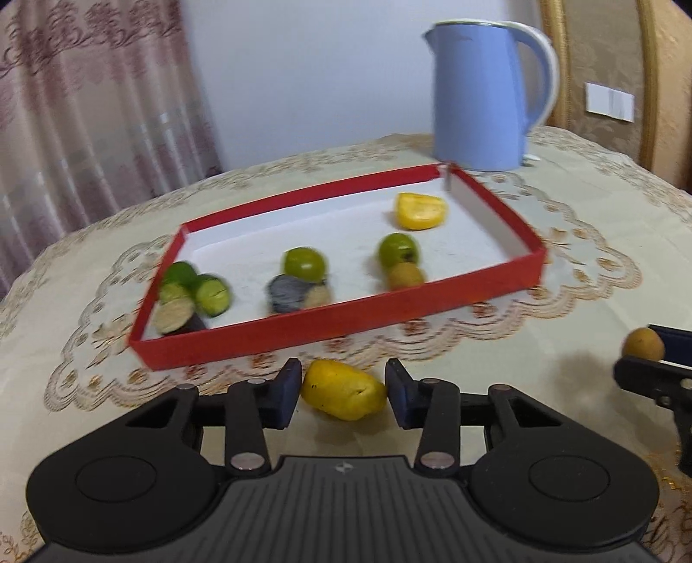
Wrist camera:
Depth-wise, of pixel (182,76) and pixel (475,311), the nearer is pixel (475,311).
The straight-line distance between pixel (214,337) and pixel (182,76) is 1291mm.
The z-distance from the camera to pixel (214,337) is 195mm.
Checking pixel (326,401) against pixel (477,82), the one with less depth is pixel (326,401).
